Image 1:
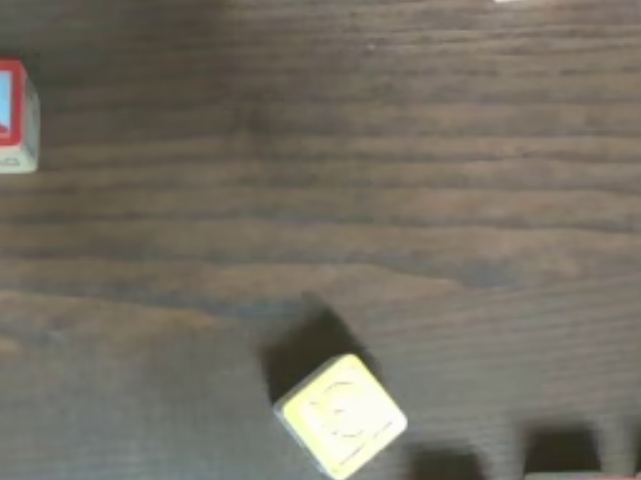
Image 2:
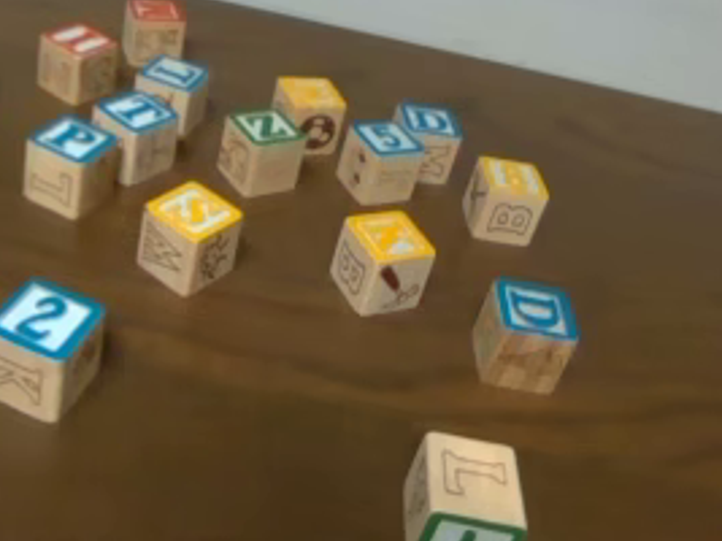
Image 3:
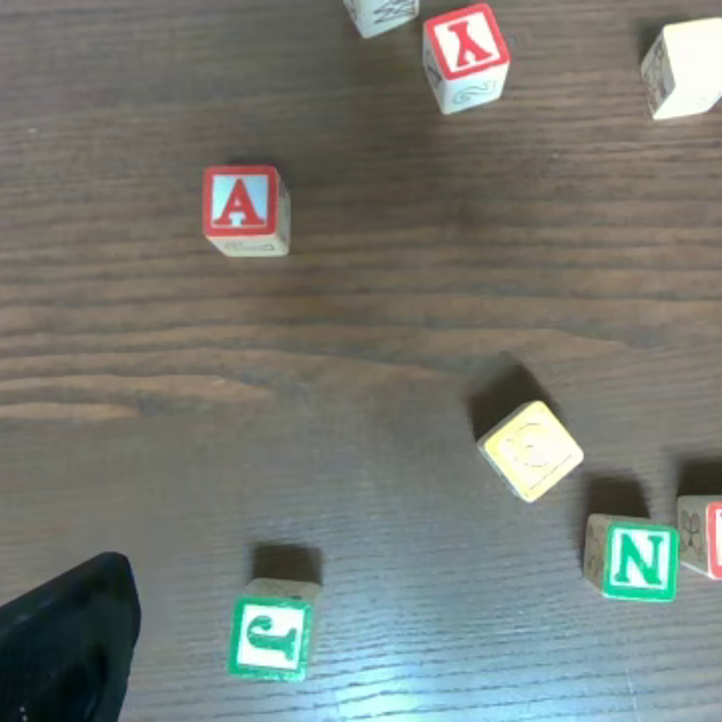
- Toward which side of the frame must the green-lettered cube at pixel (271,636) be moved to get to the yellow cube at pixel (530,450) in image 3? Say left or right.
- right
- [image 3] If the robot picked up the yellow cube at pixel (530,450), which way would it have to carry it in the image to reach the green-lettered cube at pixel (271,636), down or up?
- down
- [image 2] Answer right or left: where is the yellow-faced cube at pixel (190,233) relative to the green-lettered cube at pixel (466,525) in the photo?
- left
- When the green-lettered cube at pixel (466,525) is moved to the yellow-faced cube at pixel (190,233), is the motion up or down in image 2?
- up
